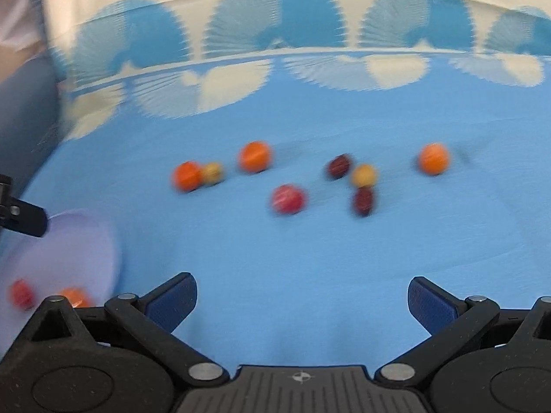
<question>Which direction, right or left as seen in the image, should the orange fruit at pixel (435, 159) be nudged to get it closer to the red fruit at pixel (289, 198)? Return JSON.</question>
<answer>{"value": "left"}</answer>
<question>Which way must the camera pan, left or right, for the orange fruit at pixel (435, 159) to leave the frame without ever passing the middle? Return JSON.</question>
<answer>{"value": "left"}</answer>
